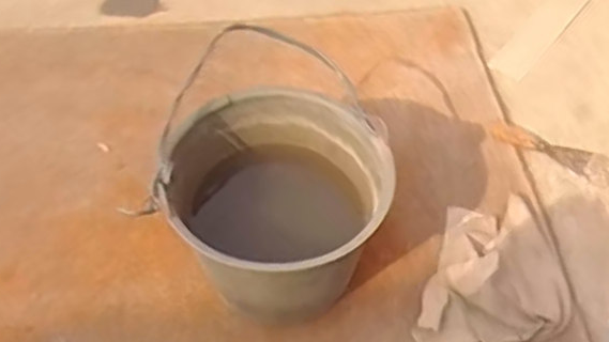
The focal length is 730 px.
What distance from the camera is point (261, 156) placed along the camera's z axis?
1.063m

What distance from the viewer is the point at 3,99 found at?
4.218 feet

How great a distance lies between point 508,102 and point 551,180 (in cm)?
18.3

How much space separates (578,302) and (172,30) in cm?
87.8

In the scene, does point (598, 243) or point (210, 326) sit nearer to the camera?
point (210, 326)

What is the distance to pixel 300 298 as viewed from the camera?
90.6cm

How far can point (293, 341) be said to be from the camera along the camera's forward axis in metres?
0.979

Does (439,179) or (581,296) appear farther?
(439,179)

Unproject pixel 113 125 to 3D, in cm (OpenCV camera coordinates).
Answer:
(-32.9, -7.8, 126.2)

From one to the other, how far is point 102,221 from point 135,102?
0.270m

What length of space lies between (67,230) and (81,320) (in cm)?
15.8

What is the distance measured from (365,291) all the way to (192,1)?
74.1cm

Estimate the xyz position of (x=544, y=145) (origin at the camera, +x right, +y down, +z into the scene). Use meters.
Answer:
(0.400, -0.042, 1.208)

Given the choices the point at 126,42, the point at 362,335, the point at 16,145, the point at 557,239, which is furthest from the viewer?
the point at 126,42

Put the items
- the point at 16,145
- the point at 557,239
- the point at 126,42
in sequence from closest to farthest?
the point at 557,239 < the point at 16,145 < the point at 126,42

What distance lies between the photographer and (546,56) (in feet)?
4.473

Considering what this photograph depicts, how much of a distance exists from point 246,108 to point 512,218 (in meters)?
0.438

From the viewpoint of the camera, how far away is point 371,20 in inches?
56.70

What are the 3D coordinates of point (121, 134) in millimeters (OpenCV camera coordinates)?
(-313, -63, 1252)

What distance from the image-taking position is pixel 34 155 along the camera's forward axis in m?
1.224

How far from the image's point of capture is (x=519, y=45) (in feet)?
4.545

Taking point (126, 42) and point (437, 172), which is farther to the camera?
point (126, 42)

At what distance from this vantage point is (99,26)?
4.549ft
